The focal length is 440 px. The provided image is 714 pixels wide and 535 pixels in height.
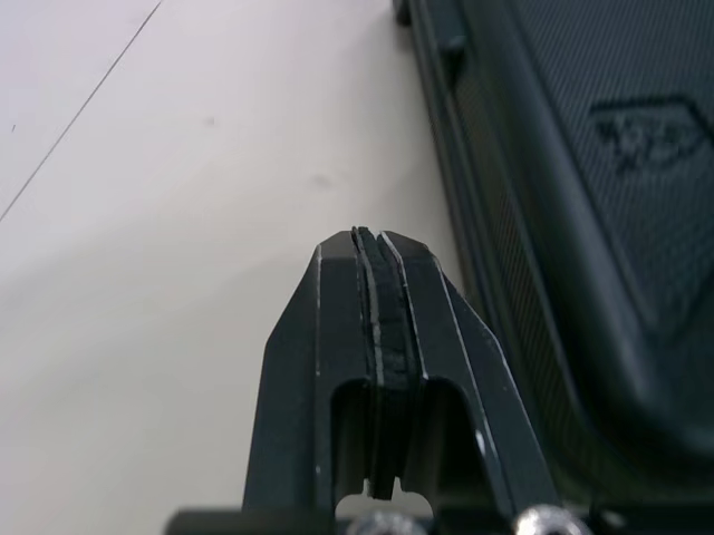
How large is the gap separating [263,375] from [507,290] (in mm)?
57

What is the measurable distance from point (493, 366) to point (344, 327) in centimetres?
2.1

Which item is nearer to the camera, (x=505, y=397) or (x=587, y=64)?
(x=505, y=397)

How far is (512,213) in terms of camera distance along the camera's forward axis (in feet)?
0.304

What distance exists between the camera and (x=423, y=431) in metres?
0.059

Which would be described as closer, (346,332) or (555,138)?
(346,332)

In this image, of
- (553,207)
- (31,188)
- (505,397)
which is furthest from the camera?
(31,188)

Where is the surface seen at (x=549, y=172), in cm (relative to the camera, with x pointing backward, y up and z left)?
(-8.9, 1.9, -3.9)

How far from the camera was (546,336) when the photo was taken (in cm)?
7.9

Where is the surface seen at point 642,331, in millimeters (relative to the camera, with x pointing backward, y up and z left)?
(-74, -11, -49)

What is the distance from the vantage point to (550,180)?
0.288ft

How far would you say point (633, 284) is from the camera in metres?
0.080

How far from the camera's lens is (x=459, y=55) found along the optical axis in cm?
12.9

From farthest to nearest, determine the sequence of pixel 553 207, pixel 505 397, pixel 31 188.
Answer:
pixel 31 188 → pixel 553 207 → pixel 505 397

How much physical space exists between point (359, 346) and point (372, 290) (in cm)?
1.0

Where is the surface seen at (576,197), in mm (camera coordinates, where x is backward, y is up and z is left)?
(-85, 14, -43)

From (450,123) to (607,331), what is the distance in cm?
8.3

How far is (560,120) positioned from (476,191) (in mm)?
24

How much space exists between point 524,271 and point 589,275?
0.042 ft

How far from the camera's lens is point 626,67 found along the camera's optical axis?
0.106 meters

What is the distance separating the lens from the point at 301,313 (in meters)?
0.063

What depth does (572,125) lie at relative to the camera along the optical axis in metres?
0.096
